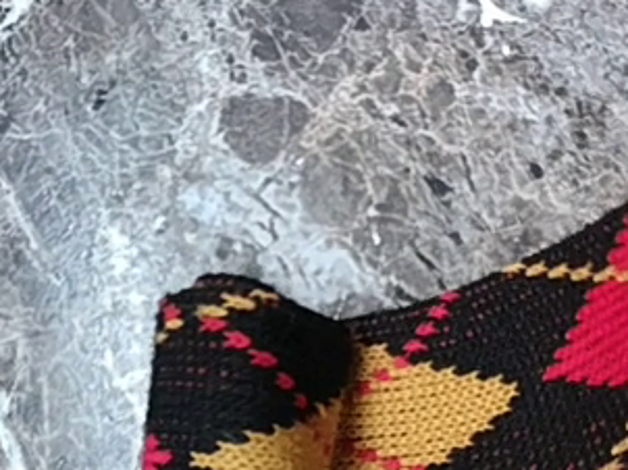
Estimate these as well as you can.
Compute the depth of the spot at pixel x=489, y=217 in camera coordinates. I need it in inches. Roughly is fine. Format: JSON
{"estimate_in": 5}
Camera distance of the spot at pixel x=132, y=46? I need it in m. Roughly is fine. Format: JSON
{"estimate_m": 0.15}
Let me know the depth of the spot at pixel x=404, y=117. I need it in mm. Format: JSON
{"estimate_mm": 128}
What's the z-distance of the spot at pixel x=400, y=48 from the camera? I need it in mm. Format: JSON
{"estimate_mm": 134}
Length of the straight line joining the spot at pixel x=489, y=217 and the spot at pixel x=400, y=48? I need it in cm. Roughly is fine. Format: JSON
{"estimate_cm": 4}
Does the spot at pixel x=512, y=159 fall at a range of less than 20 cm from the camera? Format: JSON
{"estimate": true}
